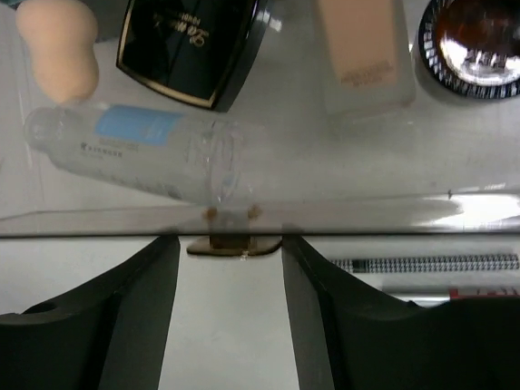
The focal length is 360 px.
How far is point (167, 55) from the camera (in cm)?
17.0
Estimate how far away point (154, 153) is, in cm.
15.7
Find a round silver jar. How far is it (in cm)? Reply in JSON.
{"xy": [479, 31], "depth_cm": 11.9}
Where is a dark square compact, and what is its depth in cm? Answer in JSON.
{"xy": [195, 31], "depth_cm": 16.4}
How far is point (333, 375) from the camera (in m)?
0.064
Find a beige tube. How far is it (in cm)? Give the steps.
Location: (358, 35)
Edges: (318, 43), (406, 31)
Apparent span = √((406 - 318)² + (43 - 31)²) = 89 px
True span ≈ 3.1 cm
Distance from the camera = focal length · true span / apparent span = 360 · 3.1 / 89 = 12.5 cm
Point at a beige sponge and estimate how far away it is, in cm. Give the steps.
Location: (57, 44)
Edges: (30, 57), (96, 34)
Apparent span = √((96 - 30)² + (57 - 34)²) = 70 px
True span ≈ 3.5 cm
Distance from the camera = focal length · true span / apparent span = 360 · 3.5 / 70 = 18.0 cm
